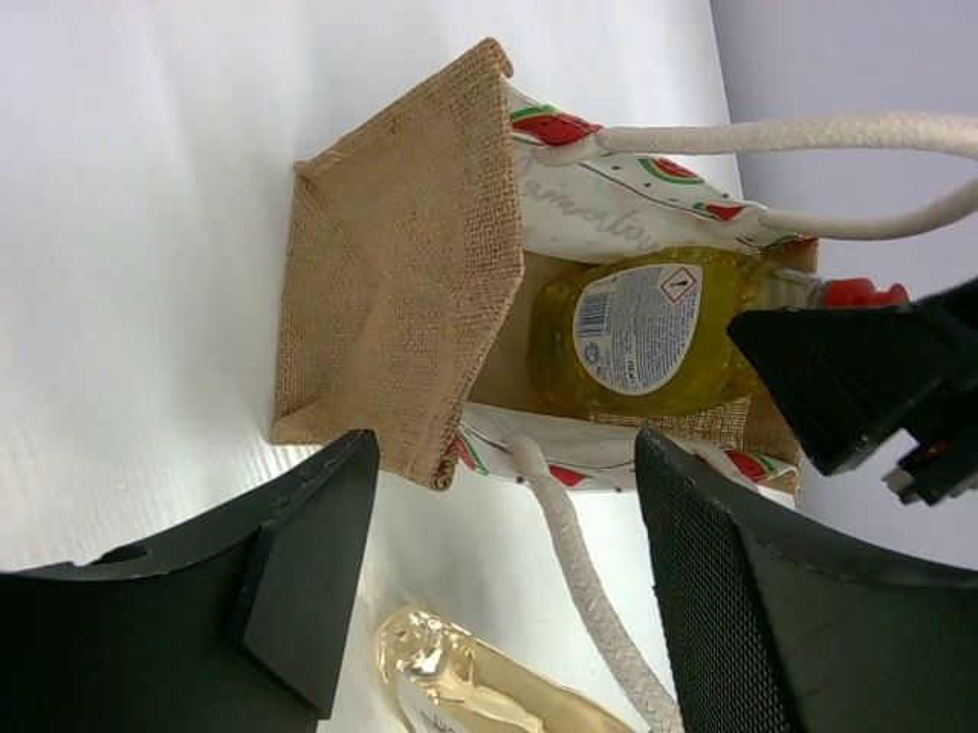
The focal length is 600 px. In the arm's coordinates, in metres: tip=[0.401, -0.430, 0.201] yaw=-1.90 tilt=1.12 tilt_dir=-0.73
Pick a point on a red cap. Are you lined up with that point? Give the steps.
Red cap: at (844, 293)
Spot straight below the gripper: (283, 439)
Offset right in the image: about 0.166 m
Offset up in the image: about 0.060 m
Image right, in the arm's axes = (cos(yaw), sin(yaw)) = (cos(-1.90), sin(-1.90)) = (-0.323, -0.946)
Image up, in the arm's axes = (-sin(yaw), cos(yaw)) = (0.946, -0.323)
Move = offset right * image right + offset up * image up = 0.166 * (-0.323, -0.946) + 0.060 * (0.946, -0.323) = (0.003, -0.176) m
New position = tip + move = (0.401, -0.430) + (0.003, -0.176) = (0.404, -0.606) m
Distance to move = sqrt(0.003^2 + (-0.176)^2) = 0.176 m
Lined up (within 0.02 m)? 0.176 >= 0.02, so no
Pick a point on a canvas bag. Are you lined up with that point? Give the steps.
Canvas bag: at (413, 281)
Spot straight below the gripper: (283, 439)
Offset right in the image: about 0.017 m
Offset up in the image: about 0.060 m
Image right, in the arm's axes = (cos(yaw), sin(yaw)) = (cos(-1.90), sin(-1.90)) = (-0.323, -0.946)
Image up, in the arm's axes = (-sin(yaw), cos(yaw)) = (0.946, -0.323)
Move = offset right * image right + offset up * image up = 0.017 * (-0.323, -0.946) + 0.060 * (0.946, -0.323) = (0.051, -0.035) m
New position = tip + move = (0.401, -0.430) + (0.051, -0.035) = (0.452, -0.465) m
Distance to move = sqrt(0.051^2 + (-0.035)^2) = 0.062 m
Lined up (within 0.02 m)? 0.062 >= 0.02, so no
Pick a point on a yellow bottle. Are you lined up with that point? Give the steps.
Yellow bottle: at (630, 339)
Spot straight below the gripper: (283, 439)
Offset right in the image: about 0.156 m
Offset up in the image: about 0.052 m
Image right, in the arm's axes = (cos(yaw), sin(yaw)) = (cos(-1.90), sin(-1.90)) = (-0.323, -0.946)
Image up, in the arm's axes = (-sin(yaw), cos(yaw)) = (0.946, -0.323)
Move = offset right * image right + offset up * image up = 0.156 * (-0.323, -0.946) + 0.052 * (0.946, -0.323) = (-0.001, -0.164) m
New position = tip + move = (0.401, -0.430) + (-0.001, -0.164) = (0.400, -0.594) m
Distance to move = sqrt((-0.001)^2 + (-0.164)^2) = 0.164 m
Lined up (within 0.02 m)? 0.164 >= 0.02, so no
